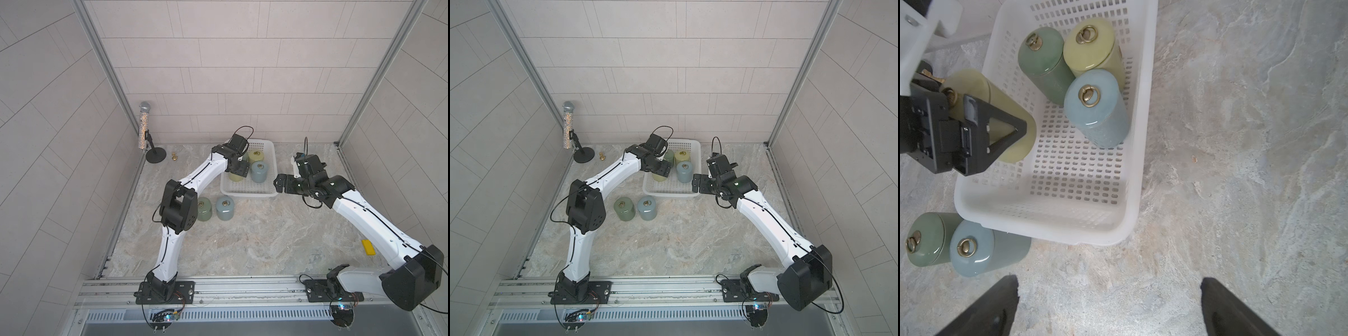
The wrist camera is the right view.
Tell me how much farther the gripper must advance to line up with the basket at (1144, 119). Measure in inches.
Answer:
Along where the gripper points, the separation between its tips and the basket at (1144, 119) is 6.2in.
Tell me how much farther the gripper must advance to line up with the yellow canister at (977, 84). Measure in inches.
Answer:
Along where the gripper points, the separation between its tips and the yellow canister at (977, 84) is 6.0in.
The yellow canister at (977, 84) sideways from the fingers: how far? Measure in inches.
Answer:
The TCP must translate sideways to align with the yellow canister at (977, 84), by 5.4in left.
Is the basket at (1144, 119) left or right of the robot hand?
Answer:
To bring the tool in line with the basket at (1144, 119), nudge it right.
